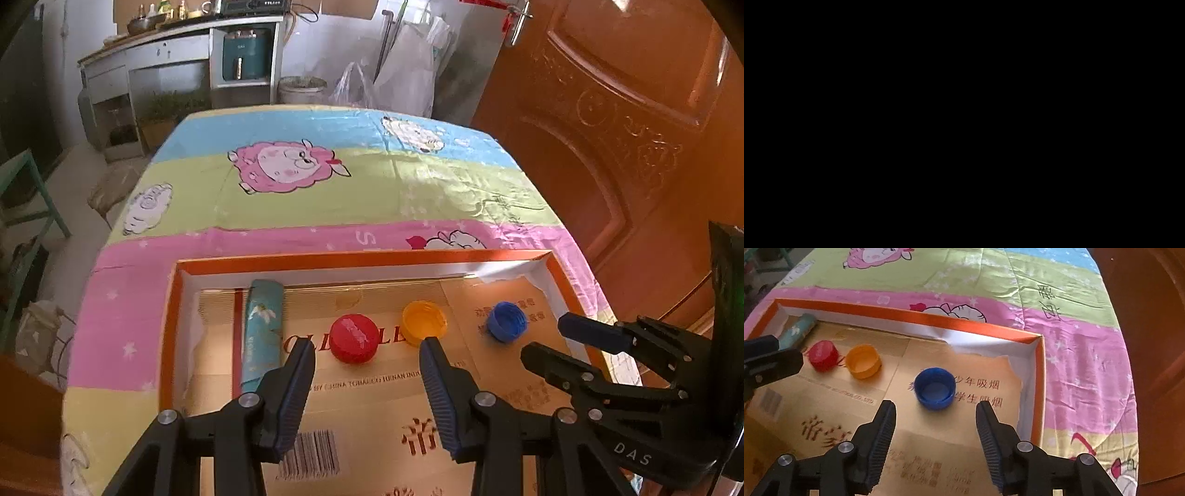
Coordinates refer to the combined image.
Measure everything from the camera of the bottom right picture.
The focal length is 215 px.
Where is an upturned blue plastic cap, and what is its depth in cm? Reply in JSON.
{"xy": [934, 389], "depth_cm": 16.1}
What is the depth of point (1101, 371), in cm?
16.8
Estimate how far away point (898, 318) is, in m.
0.183
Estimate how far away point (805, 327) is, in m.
0.204
